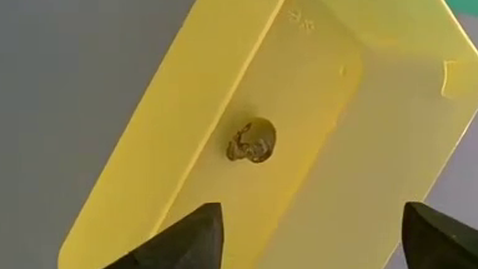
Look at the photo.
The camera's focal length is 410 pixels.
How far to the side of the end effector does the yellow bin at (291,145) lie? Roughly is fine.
left 3 millimeters

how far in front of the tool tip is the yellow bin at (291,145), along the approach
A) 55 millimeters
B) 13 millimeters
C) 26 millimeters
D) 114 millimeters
D) 114 millimeters

